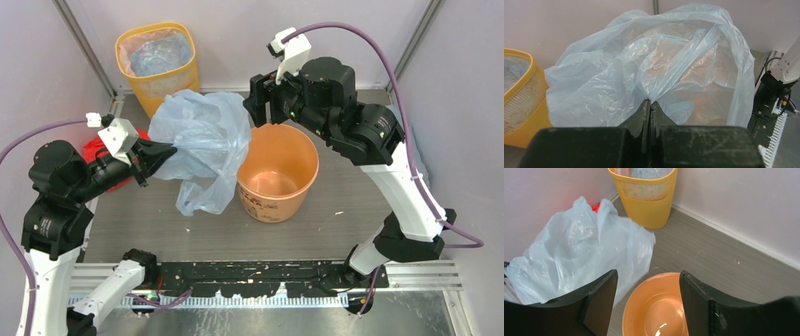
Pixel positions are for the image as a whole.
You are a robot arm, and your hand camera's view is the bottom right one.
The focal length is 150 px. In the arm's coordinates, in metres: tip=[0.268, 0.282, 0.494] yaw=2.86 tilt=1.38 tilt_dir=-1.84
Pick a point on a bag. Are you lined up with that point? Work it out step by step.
Bag: pixel (581, 255)
Spot straight below the gripper: (655, 320)
Gap right in the image ≈ -0.093 m
Gap up in the image ≈ 0.041 m
Image right, in the arm's axes = (cos(yaw), sin(yaw)) = (cos(2.86), sin(2.86)) = (-0.961, 0.278)
Image up, in the arm's axes = (-sin(yaw), cos(yaw)) = (-0.278, -0.961)
Move = gap right · image right + gap up · image up = -0.093 · (-0.961, 0.278) + 0.041 · (-0.278, -0.961) = (0.078, -0.065) m
Target = tip + move = (0.268, 0.282) + (0.078, -0.065) = (0.346, 0.217) m
Distance to move = √(0.078² + (-0.065)²) = 0.102 m
Lined up (within 0.02 m)? 0.102 ≥ 0.02, so no
